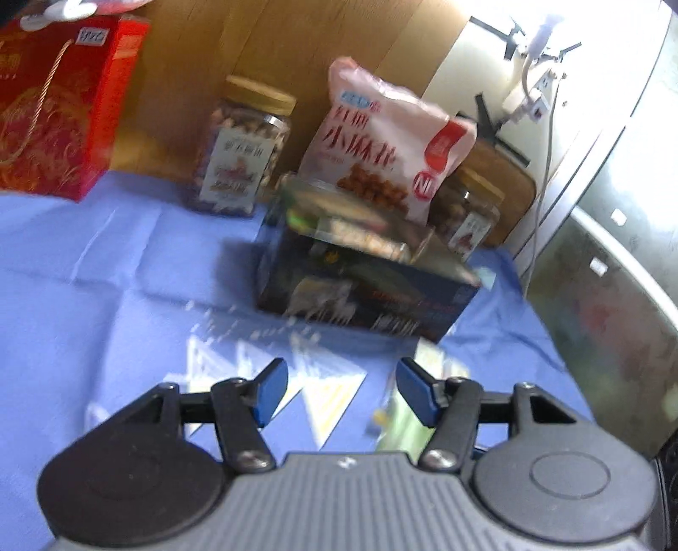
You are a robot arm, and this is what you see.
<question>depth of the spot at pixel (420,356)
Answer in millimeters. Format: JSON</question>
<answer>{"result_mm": 264}</answer>
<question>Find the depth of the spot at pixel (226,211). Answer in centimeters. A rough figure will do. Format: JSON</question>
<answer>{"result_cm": 35}</answer>
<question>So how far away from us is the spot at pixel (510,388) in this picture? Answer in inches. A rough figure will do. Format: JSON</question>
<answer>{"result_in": 13}</answer>
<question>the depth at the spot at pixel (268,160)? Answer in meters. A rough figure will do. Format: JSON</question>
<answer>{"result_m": 0.33}</answer>
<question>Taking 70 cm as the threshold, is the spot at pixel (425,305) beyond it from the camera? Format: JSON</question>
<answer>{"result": false}</answer>
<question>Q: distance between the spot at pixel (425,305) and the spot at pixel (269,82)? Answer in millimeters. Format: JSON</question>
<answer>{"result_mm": 339}</answer>
